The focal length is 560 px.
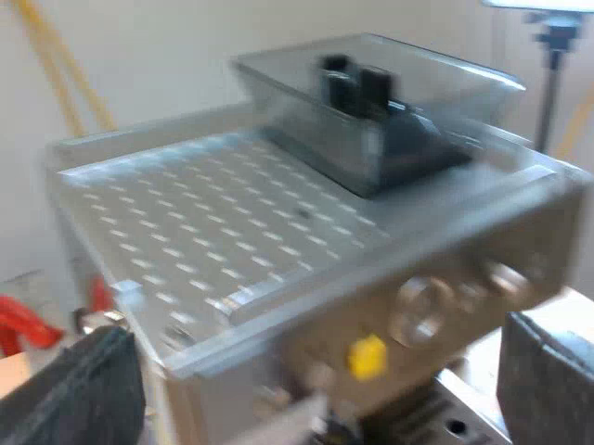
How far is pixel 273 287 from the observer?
280mm

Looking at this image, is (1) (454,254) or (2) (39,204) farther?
(2) (39,204)

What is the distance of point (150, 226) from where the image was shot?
0.332 metres

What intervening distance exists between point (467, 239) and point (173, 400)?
7.07 inches

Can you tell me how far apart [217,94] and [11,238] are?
31.7 centimetres

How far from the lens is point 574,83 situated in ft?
3.741

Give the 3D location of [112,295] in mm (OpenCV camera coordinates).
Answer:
(-98, 30, 288)

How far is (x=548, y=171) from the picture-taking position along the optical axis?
38.4 cm

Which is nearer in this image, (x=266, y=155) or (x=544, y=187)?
(x=544, y=187)

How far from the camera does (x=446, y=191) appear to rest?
1.194 feet

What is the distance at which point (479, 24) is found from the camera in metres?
0.972

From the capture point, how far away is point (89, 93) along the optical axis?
2.185ft

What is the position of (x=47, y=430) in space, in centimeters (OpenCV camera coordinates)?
(-3.7, 2.8, 8.3)

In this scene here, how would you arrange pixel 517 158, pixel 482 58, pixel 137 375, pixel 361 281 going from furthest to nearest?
pixel 482 58 > pixel 517 158 > pixel 361 281 > pixel 137 375

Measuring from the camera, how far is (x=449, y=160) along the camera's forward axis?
0.389 m

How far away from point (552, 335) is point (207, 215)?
264 millimetres

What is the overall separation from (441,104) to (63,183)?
25.5cm

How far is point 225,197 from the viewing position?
0.361 m

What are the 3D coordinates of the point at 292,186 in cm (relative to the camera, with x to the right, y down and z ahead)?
(-0.8, -3.3, 37.3)

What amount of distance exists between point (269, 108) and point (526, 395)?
35.5 cm

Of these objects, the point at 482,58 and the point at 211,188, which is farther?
the point at 482,58

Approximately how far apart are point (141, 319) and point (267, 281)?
0.063 metres

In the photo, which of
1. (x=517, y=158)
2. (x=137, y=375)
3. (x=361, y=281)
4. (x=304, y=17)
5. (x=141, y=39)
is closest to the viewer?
(x=137, y=375)
